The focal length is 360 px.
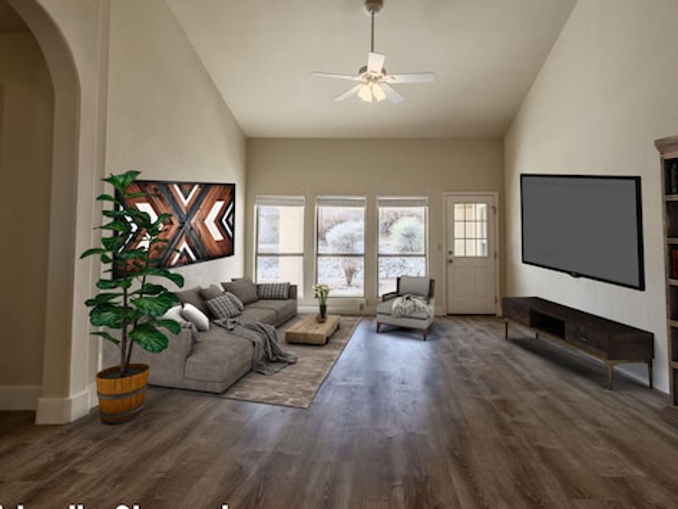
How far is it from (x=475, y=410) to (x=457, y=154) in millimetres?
5003

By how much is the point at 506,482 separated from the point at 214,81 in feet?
19.3

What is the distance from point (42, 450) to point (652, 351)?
4437 mm

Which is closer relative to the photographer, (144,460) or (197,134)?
(144,460)

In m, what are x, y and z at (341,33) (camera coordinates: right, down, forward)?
(0.06, -2.71, 4.36)

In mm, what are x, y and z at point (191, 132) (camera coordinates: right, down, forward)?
(-1863, -1563, 4732)

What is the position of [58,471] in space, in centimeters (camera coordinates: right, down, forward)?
(-148, 115, 204)

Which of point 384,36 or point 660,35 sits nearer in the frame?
point 660,35

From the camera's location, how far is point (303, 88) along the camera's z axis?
17.7 feet

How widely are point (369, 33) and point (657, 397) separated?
476 cm

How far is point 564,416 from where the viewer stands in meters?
2.43

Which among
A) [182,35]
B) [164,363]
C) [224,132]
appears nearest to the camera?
[164,363]

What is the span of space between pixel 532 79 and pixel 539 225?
2387 millimetres

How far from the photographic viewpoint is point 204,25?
444 centimetres

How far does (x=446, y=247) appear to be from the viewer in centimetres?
637

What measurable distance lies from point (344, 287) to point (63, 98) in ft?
15.7

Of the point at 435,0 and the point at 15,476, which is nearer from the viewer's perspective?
the point at 15,476

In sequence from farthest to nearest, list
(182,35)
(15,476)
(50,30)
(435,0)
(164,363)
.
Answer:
1. (182,35)
2. (435,0)
3. (164,363)
4. (50,30)
5. (15,476)

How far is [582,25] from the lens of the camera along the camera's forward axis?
374 cm

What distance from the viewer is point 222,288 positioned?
18.0 ft

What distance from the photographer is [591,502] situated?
158cm

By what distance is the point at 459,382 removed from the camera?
3132mm

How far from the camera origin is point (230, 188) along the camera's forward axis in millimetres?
5952
